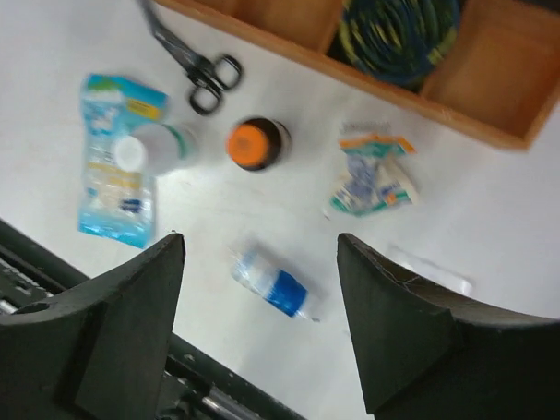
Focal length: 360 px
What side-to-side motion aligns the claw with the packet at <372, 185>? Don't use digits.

right: ten centimetres

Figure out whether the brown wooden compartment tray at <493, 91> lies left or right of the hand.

right

